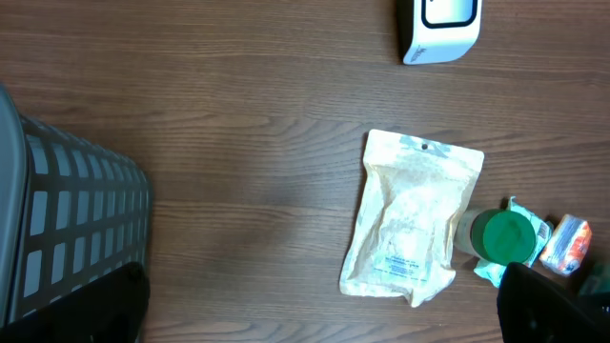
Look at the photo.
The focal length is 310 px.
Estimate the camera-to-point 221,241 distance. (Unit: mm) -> 422 millimetres
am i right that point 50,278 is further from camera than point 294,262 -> no
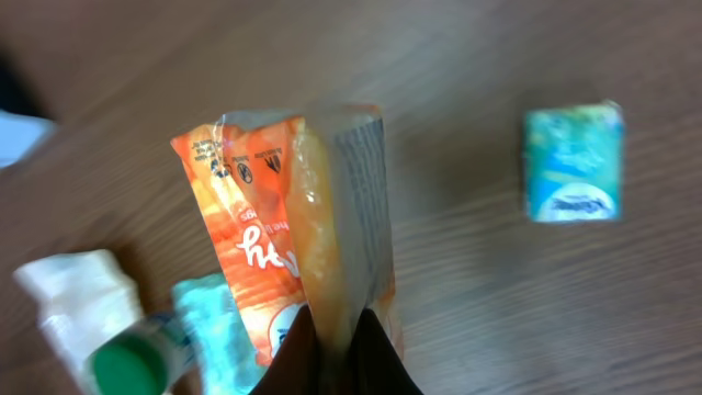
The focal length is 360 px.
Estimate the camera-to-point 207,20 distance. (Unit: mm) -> 292 millimetres
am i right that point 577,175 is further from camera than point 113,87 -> no
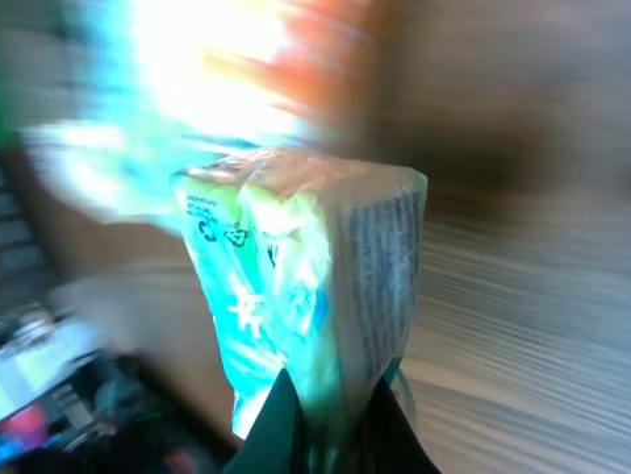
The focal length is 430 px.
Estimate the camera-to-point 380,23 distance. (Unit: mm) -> 109 millimetres
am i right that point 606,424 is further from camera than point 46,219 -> no
